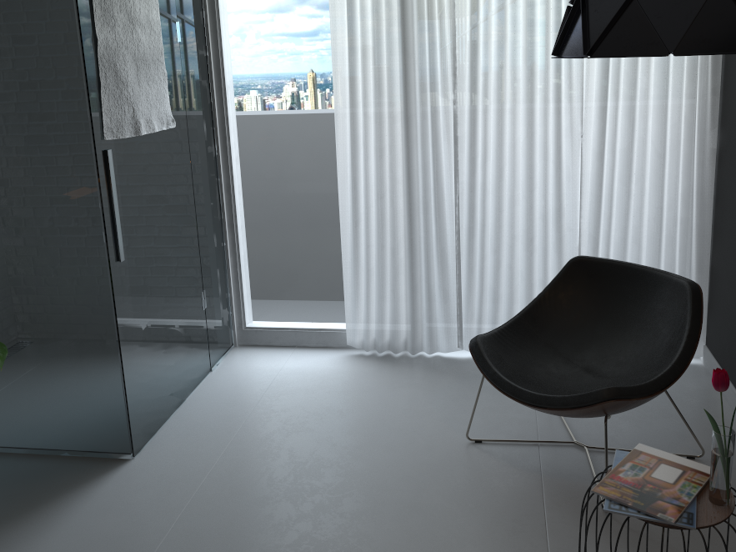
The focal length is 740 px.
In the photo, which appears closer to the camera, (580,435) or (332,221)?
(580,435)

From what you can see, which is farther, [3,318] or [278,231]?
[278,231]

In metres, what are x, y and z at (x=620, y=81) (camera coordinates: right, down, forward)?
(1.20, -0.93, 3.42)

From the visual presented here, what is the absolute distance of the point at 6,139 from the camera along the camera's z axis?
9.19ft

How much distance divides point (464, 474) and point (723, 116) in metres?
2.01

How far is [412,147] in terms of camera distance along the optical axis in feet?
12.0

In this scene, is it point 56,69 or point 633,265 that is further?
point 633,265

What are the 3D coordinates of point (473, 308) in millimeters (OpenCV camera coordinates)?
(556, 171, 3873)

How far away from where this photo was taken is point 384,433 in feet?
10.6

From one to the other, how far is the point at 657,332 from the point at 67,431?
2.44 meters

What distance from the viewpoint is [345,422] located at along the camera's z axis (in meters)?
3.33

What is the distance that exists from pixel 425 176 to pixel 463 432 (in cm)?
127

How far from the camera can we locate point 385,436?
3.20 metres

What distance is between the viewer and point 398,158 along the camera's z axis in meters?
3.71

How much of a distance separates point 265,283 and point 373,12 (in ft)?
5.26

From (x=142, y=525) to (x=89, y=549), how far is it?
0.61 ft

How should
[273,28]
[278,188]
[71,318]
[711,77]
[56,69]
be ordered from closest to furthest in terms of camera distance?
[56,69] < [71,318] < [711,77] < [273,28] < [278,188]

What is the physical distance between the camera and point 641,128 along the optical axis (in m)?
3.45

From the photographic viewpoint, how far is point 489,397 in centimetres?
349

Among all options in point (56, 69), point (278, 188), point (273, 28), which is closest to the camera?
point (56, 69)

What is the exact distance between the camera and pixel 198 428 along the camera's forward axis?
11.0ft

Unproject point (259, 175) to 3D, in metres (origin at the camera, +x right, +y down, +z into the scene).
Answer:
(-0.59, -0.55, 3.98)

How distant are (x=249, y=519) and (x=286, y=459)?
0.40m
